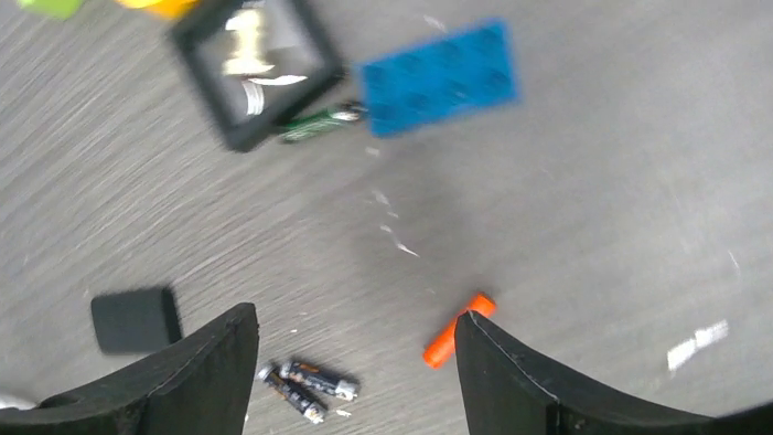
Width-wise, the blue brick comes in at 3.2cm.
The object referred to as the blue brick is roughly 6.2cm long.
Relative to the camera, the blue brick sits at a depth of 19.8cm.
